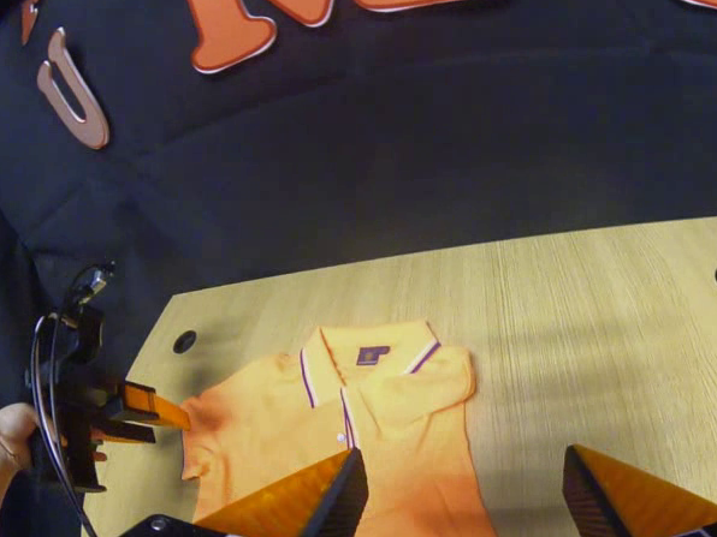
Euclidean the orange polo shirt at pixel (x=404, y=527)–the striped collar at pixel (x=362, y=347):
25.2 centimetres
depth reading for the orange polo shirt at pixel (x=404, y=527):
26.2 centimetres
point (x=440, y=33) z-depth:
33.1 centimetres
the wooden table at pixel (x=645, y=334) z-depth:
32.7 centimetres
